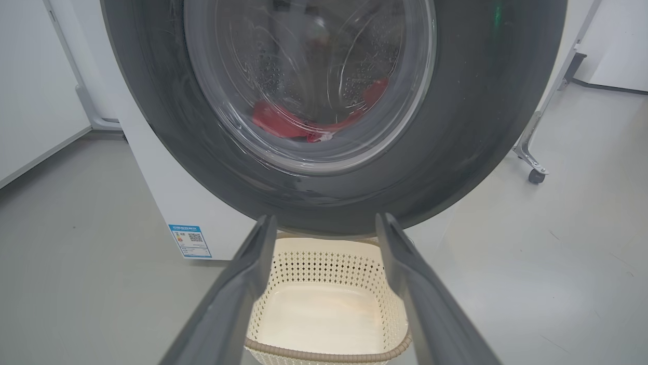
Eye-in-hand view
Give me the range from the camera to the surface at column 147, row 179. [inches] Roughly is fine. Around 18 inches.
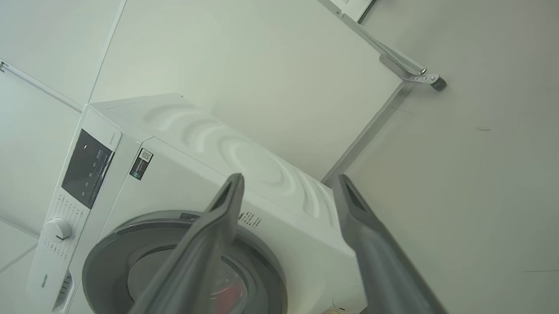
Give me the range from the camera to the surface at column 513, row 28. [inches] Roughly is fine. Around 27 inches.
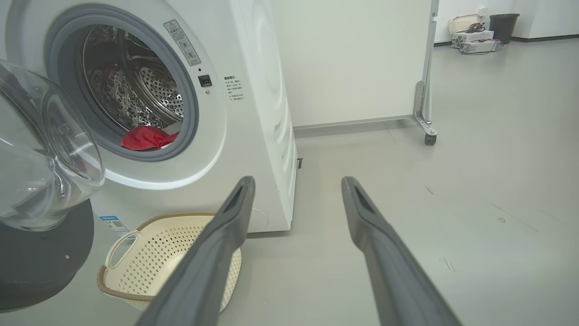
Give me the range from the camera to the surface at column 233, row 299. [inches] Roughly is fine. Around 21 inches.
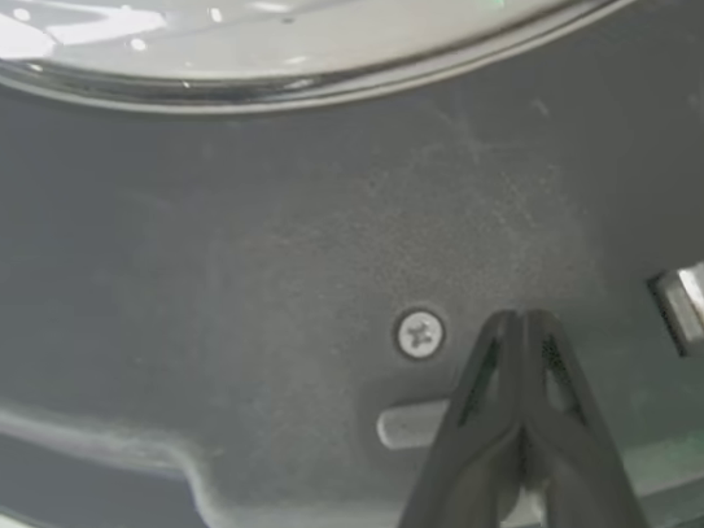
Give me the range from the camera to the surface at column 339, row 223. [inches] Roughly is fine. Around 6 inches.
